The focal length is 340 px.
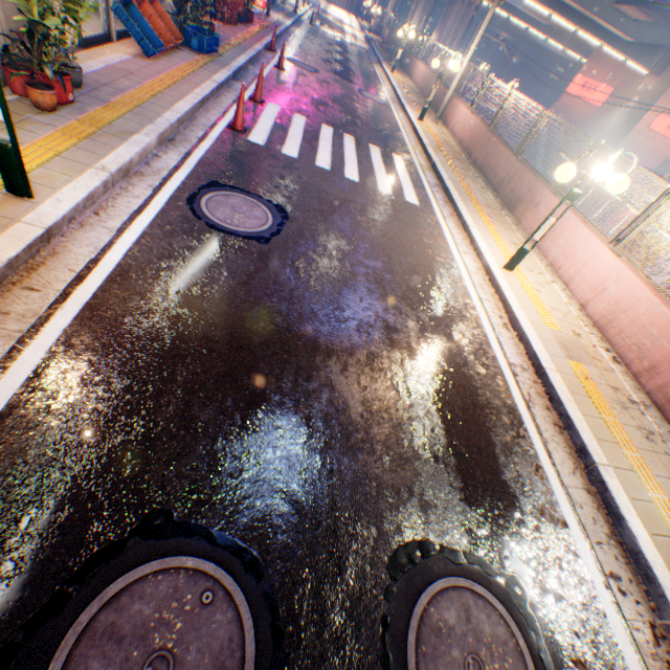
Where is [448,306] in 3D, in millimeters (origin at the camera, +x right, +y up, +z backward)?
(1837, 466, -5418)

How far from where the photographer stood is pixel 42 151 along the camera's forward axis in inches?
159

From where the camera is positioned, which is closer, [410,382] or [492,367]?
[410,382]

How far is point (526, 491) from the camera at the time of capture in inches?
138

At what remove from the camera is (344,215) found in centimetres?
627

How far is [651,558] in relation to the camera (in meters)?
3.23

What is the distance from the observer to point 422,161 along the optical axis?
10664 millimetres

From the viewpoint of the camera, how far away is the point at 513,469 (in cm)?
364

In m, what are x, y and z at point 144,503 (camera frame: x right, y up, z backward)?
(-1.30, -1.15, -2.29)

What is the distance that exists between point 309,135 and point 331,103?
14.0 ft

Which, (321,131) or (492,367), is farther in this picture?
(321,131)

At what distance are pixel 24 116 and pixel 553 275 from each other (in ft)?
31.1

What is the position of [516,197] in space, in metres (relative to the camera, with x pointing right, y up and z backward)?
(5.04, 3.82, -9.30)

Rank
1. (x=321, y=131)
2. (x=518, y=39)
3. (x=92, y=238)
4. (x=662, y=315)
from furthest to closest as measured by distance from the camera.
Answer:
(x=518, y=39)
(x=321, y=131)
(x=662, y=315)
(x=92, y=238)

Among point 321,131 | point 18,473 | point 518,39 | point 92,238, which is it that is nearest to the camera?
point 18,473

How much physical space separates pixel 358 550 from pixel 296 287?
2.99 metres

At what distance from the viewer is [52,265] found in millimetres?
3271

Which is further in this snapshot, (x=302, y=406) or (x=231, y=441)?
(x=302, y=406)

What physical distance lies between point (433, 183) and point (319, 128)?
354cm

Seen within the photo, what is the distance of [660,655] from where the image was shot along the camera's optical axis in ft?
9.31

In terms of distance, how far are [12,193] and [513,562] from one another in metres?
5.97

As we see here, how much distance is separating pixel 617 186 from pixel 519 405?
3826 mm

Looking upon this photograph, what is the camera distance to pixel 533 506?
3414mm
